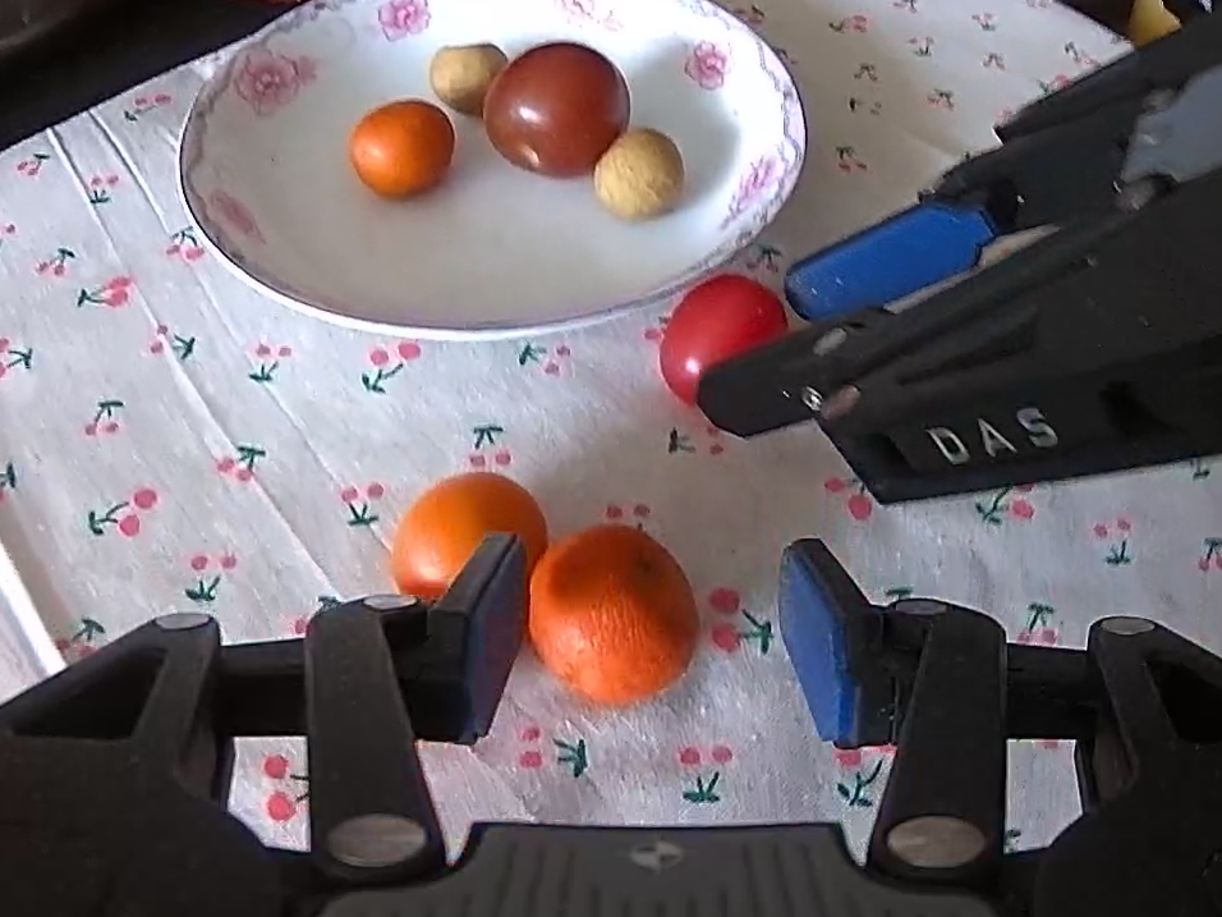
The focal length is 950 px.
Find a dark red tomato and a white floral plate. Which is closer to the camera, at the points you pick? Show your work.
Dark red tomato: pixel (722, 317), depth ≈ 22.0 cm
White floral plate: pixel (495, 253), depth ≈ 25.3 cm
Comparison: 22.0 < 25.3
Closer: dark red tomato
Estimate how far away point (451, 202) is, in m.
0.27
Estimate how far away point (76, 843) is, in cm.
5.2
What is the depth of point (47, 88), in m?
0.35
